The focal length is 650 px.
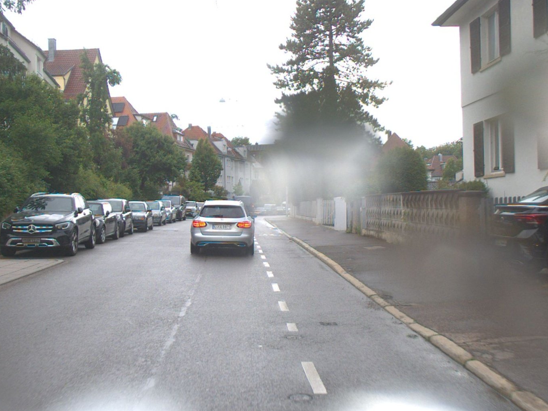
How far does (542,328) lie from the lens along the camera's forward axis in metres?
7.13

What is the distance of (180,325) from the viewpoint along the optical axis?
26.2 feet

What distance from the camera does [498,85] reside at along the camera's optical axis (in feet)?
62.6

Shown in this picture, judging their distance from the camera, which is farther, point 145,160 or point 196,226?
point 145,160

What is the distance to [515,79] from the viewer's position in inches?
704

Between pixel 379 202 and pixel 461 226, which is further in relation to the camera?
pixel 379 202

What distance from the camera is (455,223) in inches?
558

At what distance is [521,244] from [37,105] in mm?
27128

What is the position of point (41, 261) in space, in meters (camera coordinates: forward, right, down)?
(15.34, -5.56, 1.27)

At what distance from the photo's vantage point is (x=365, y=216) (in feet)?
80.4

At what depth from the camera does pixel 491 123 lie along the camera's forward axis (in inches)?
794

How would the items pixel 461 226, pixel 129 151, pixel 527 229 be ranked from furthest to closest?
1. pixel 129 151
2. pixel 461 226
3. pixel 527 229

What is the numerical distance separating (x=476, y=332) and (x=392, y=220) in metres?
12.9

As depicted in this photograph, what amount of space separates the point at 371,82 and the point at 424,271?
33.8 m

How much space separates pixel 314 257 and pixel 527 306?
9.11m

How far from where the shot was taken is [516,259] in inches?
411

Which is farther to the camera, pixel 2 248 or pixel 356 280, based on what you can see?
pixel 2 248

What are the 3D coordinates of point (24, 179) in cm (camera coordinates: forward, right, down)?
(2471, -963, -97)

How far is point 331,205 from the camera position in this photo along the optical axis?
38361 mm

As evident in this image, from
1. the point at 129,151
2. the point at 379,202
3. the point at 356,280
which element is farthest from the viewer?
the point at 129,151

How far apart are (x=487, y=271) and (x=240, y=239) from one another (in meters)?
6.71

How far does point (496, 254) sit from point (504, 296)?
1905 millimetres

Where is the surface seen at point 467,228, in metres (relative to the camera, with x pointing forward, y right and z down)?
(13.33, 3.93, 0.44)
